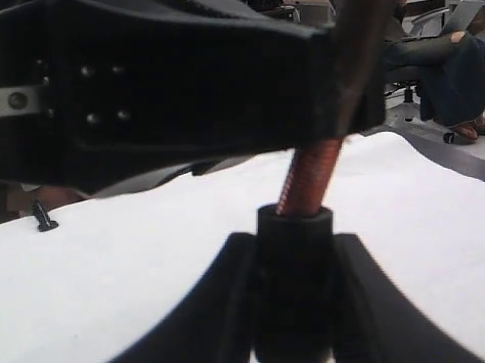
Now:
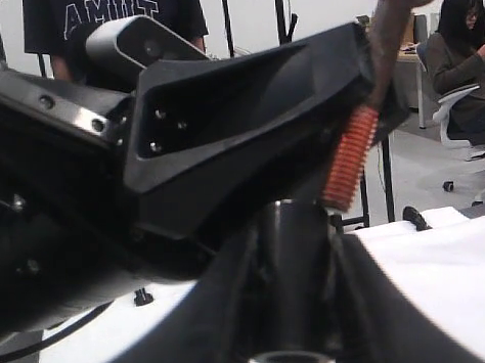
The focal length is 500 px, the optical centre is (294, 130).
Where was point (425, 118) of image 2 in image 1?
hidden
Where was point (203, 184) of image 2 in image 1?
moved
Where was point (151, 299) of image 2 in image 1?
[56, 225]
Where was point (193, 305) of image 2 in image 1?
on the gripper
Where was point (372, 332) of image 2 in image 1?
on the gripper
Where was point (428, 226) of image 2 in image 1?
hidden
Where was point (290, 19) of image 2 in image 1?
out of view
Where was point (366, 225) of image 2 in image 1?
hidden
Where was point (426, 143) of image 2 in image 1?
hidden
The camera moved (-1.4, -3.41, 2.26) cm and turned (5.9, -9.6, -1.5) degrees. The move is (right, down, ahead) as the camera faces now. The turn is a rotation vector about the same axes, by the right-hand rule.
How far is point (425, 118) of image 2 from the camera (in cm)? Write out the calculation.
In image 1: hidden, so can't triangulate
Estimated depth ~ 510.7 cm
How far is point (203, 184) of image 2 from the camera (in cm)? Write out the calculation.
In image 1: it moved, so can't triangulate
Estimated depth ~ 14.0 cm
